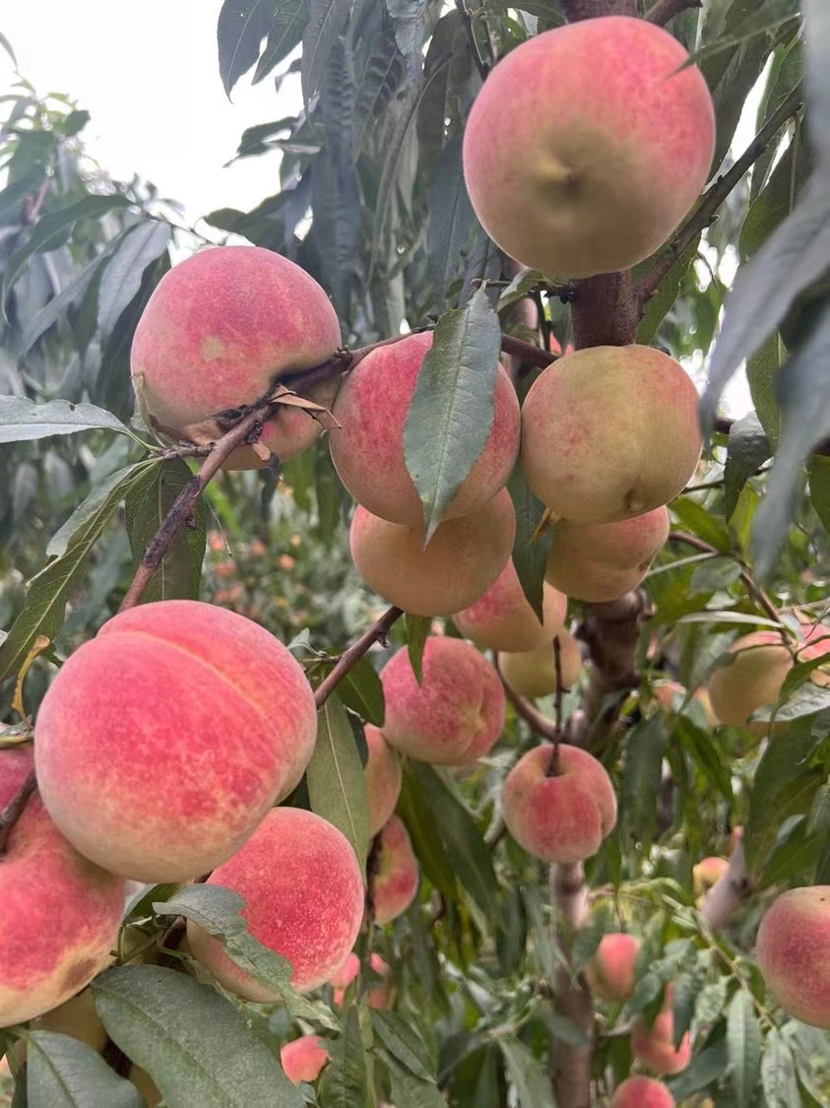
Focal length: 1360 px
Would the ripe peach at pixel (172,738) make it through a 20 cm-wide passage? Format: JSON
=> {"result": true}
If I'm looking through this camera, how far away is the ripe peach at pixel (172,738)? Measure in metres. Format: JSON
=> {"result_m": 0.396}
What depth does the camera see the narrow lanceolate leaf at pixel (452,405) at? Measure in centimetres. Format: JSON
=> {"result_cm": 44.1}
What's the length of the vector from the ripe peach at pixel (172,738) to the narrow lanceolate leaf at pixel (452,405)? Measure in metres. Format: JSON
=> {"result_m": 0.139}
